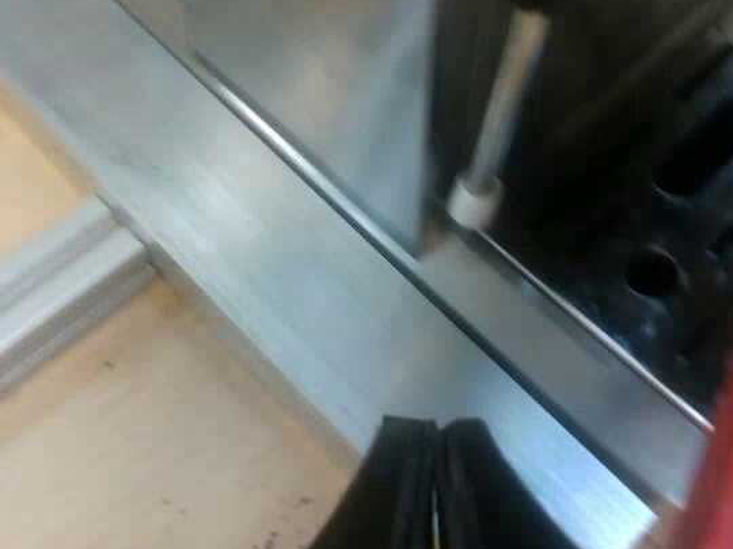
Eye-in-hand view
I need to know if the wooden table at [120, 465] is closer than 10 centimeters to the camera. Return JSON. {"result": false}
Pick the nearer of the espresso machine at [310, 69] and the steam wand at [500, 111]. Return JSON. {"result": "steam wand"}
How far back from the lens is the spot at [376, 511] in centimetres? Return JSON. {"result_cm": 8.9}
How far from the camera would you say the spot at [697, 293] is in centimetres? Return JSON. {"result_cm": 26.6}
